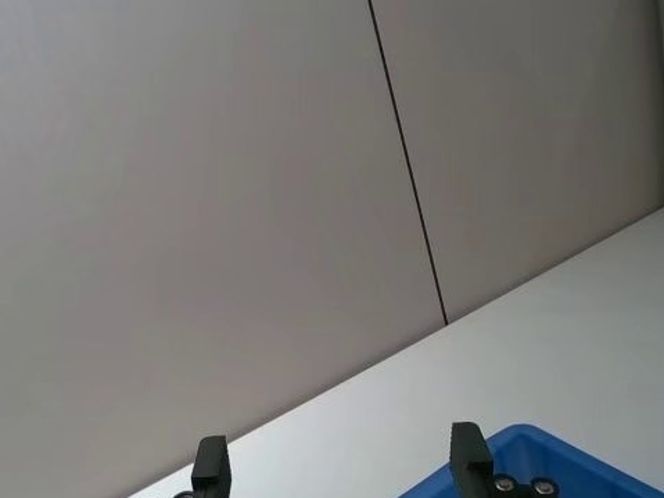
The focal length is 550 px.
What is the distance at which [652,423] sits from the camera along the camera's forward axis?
1.368 feet

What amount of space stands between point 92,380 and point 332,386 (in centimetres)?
24.7

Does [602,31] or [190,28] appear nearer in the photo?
[190,28]

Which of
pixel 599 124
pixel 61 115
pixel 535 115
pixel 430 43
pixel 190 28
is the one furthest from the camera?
pixel 599 124

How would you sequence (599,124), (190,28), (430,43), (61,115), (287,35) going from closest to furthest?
(61,115), (190,28), (287,35), (430,43), (599,124)

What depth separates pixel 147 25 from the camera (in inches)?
18.08

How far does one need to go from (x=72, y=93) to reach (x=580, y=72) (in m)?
0.590

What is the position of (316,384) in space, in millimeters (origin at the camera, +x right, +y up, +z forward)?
(-17, -146, 582)

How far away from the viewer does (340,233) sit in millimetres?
573

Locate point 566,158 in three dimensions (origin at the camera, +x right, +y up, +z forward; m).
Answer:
(0.299, 0.115, 0.712)

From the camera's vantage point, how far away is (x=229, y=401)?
533 mm

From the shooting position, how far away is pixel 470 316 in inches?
25.72

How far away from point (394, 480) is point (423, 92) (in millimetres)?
396

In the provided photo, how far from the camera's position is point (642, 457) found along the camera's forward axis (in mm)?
388

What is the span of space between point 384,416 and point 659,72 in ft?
2.014

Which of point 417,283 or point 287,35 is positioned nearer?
point 287,35

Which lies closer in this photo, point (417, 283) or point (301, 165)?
point (301, 165)

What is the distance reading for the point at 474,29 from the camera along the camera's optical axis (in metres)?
0.619

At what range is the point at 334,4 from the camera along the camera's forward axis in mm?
539

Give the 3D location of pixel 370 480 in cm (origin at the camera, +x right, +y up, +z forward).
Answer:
(3.1, -18.6, 43.4)

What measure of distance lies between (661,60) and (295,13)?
1.764 feet

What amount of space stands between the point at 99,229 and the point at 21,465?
210 millimetres

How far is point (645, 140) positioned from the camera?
30.41 inches
